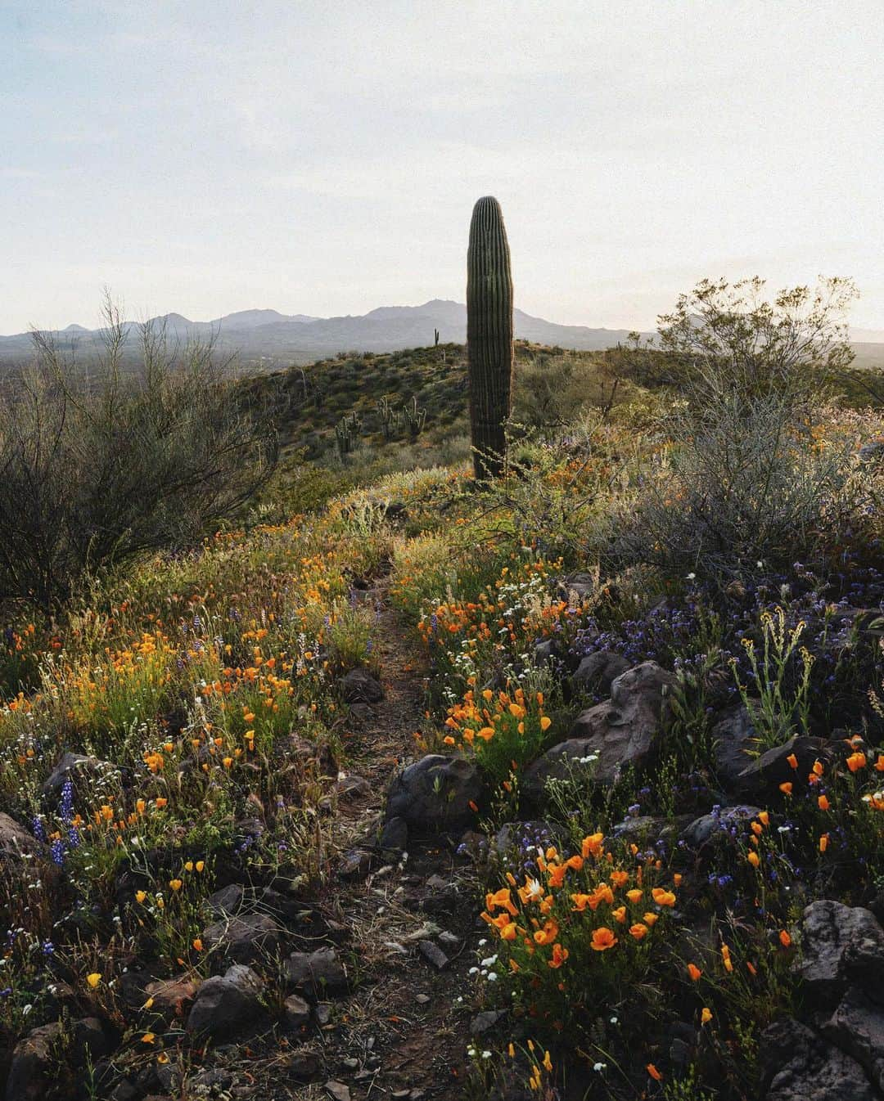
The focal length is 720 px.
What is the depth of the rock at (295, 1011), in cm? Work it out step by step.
Edge pixels: (295, 994), (295, 1028)
Actual span ≈ 12.3 cm
Span in pixels = 1028 - 994 = 34 px
Distance from the camera = focal length × actual span / span in pixels = 720 × 12.3 / 34 = 260.5 cm
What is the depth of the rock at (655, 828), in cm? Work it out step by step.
Edge pixels: (613, 828), (680, 832)
Actual span ≈ 26.9 cm
Span in pixels = √((680 - 613)² + (832 - 828)²) = 67 px
Distance from the camera = focal length × actual span / span in pixels = 720 × 26.9 / 67 = 289.1 cm
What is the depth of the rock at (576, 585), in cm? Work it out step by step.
Edge pixels: (557, 587), (595, 587)
Actual span ≈ 28.7 cm
Span in pixels = 595 - 557 = 38 px
Distance from the camera = focal length × actual span / span in pixels = 720 × 28.7 / 38 = 543.8 cm
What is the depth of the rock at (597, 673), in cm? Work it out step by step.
Edge pixels: (614, 652), (579, 692)
Actual span ≈ 31.4 cm
Span in pixels = √((614 - 579)² + (692 - 652)²) = 53 px
Distance from the camera = focal length × actual span / span in pixels = 720 × 31.4 / 53 = 426.6 cm
